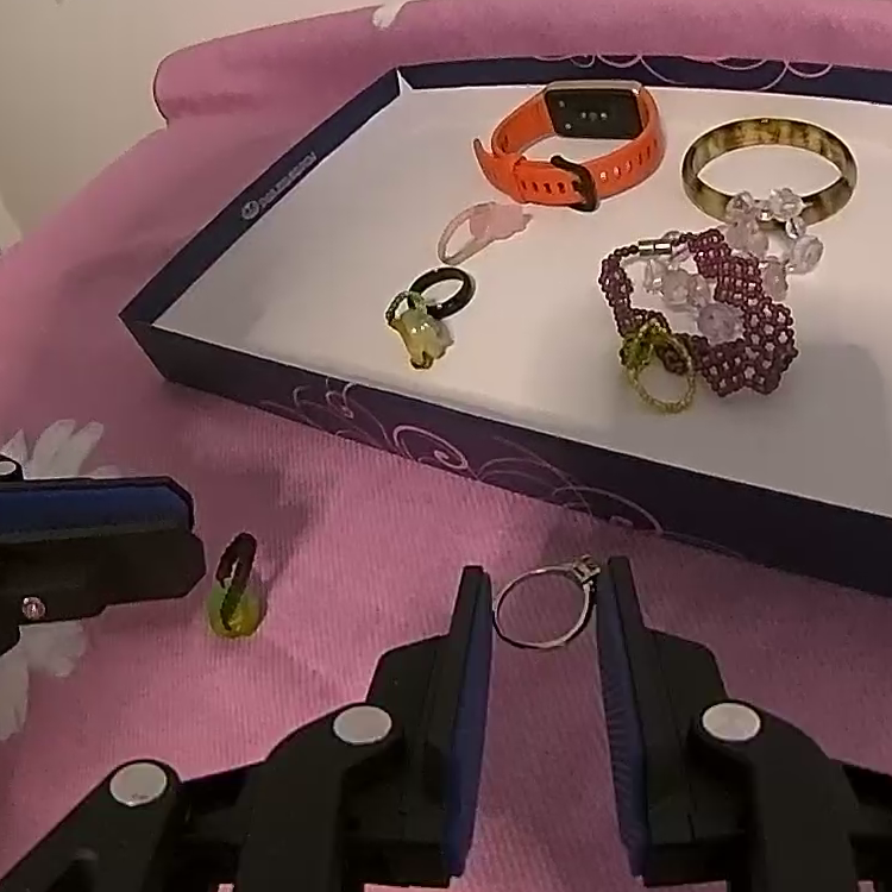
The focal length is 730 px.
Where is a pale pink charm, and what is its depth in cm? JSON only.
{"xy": [483, 227], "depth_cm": 25.1}
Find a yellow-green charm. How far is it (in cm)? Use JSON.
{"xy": [425, 337], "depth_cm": 21.2}
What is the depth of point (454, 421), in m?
0.164
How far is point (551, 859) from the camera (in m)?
0.120
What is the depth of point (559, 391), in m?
0.199
